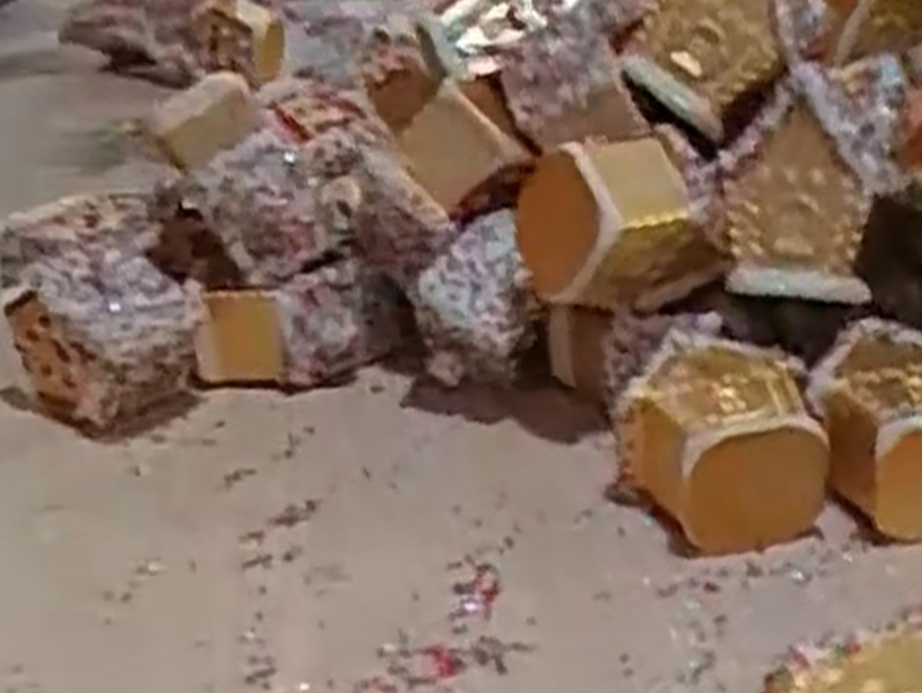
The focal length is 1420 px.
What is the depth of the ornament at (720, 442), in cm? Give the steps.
Endpoints: (715, 335), (715, 555)
Physical span: about 7.6 cm
Span in pixels = 555 - 335 = 220 px
Depth = focal length * physical span / span in pixels = 1420 * 7.6 / 220 = 49.1 cm
